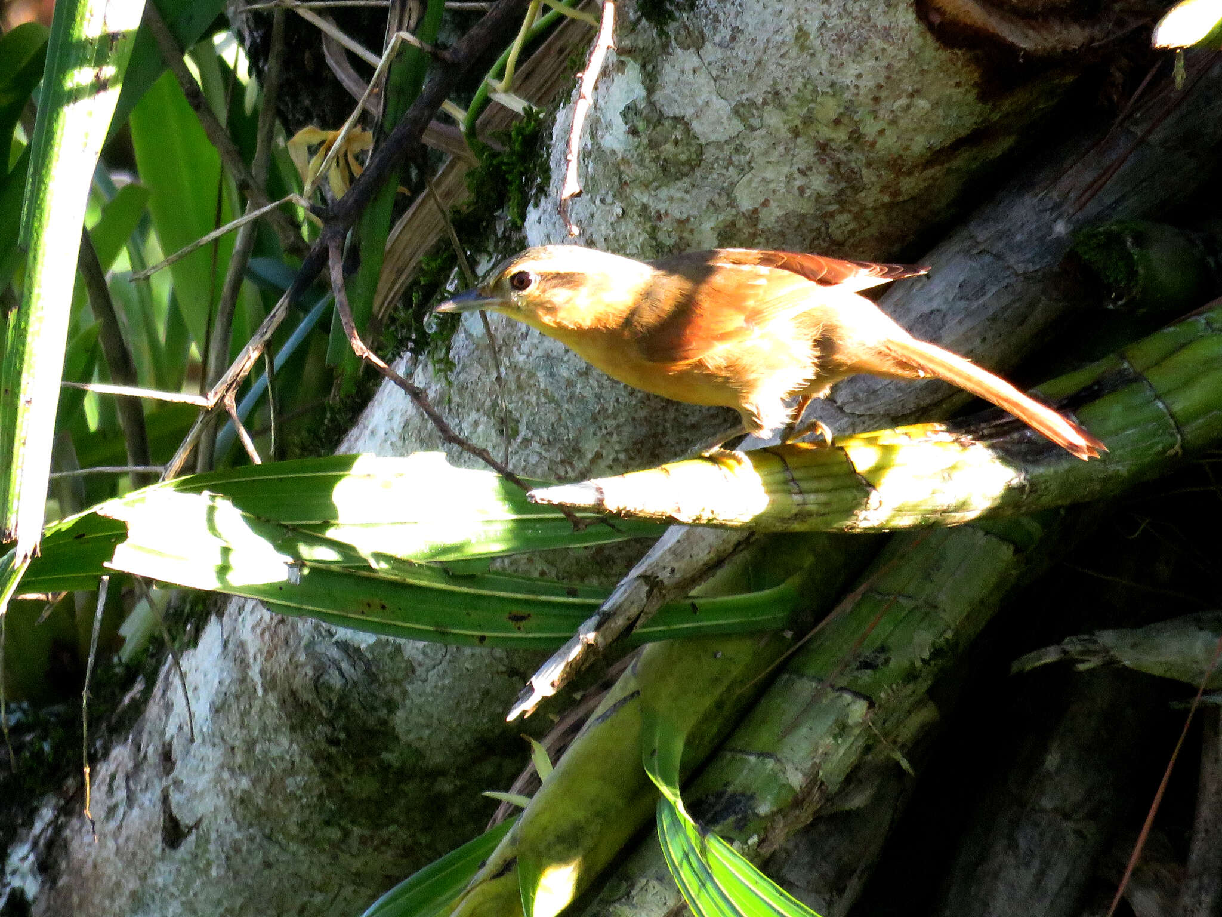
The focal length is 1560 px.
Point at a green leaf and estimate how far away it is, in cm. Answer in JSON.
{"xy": [368, 551], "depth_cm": 39.0}
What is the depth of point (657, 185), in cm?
43.8
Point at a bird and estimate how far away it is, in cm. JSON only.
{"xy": [738, 328], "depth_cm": 42.2}
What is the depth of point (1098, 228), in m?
0.42
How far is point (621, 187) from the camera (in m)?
0.44
